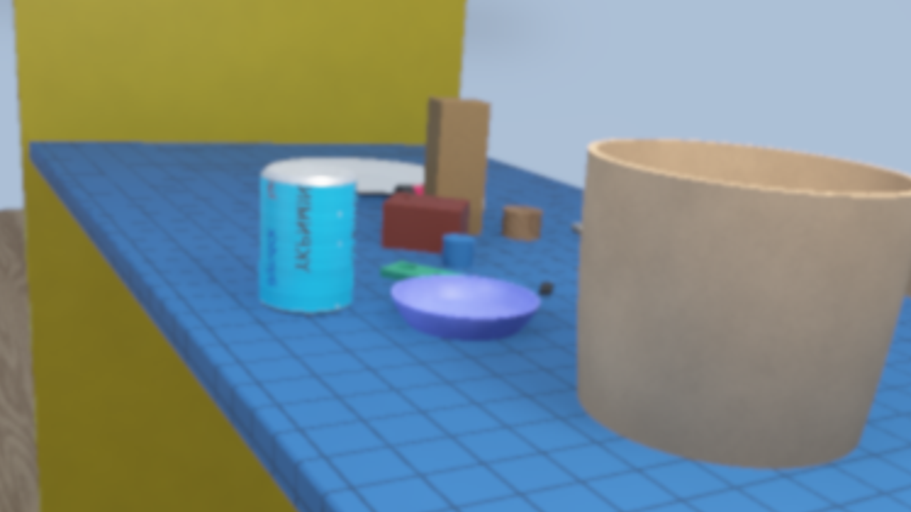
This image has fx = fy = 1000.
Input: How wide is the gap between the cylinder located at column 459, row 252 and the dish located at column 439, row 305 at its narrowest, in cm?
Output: 11.4
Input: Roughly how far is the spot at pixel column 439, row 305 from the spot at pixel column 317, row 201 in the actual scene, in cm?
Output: 13.6
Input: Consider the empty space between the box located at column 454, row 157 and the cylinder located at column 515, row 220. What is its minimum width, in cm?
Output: 2.5
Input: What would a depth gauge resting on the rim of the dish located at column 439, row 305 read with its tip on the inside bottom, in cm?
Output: 1.7
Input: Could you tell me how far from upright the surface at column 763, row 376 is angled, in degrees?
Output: 5
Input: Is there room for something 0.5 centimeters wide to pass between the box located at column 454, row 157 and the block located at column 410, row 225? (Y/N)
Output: Y
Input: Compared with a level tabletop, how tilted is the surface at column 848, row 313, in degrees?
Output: 87
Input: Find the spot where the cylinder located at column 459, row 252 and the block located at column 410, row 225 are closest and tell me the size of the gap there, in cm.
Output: 1.9
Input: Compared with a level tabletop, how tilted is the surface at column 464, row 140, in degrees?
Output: 90
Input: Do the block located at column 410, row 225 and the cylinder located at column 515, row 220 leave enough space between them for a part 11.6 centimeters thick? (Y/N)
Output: N
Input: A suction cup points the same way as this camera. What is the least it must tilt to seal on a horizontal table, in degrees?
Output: 76
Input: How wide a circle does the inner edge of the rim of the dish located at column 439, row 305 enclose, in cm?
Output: 11.5
